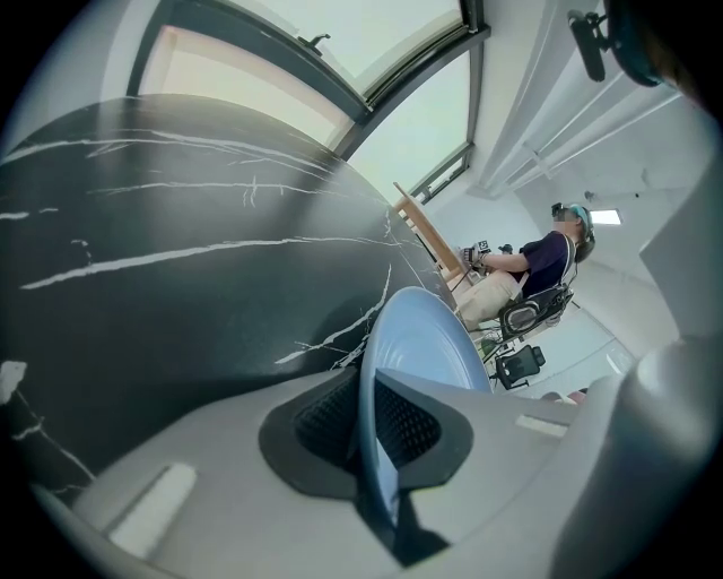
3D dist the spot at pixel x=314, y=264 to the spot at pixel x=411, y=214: 1023mm
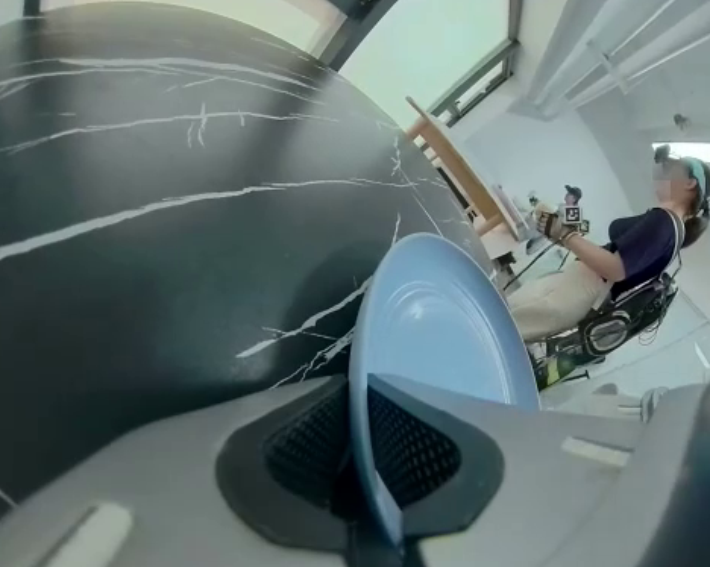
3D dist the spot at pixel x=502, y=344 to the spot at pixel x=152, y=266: 285mm
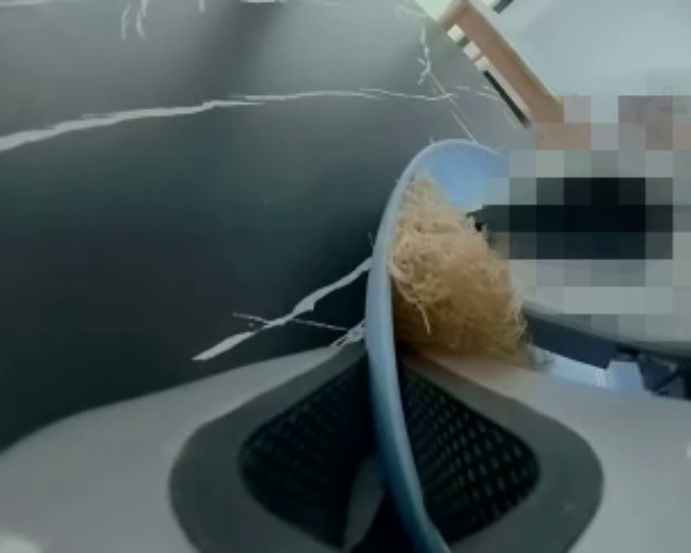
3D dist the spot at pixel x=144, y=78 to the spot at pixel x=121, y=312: 88mm
